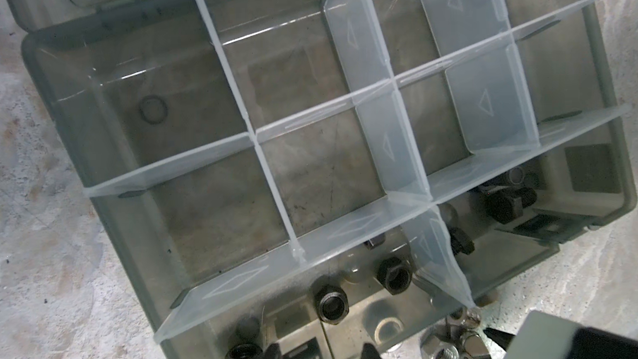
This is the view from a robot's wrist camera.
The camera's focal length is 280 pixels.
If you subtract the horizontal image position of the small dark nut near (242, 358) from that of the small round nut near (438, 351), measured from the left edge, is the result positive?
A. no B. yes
B. yes
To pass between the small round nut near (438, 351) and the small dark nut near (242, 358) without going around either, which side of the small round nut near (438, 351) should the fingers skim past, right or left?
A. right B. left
B. left
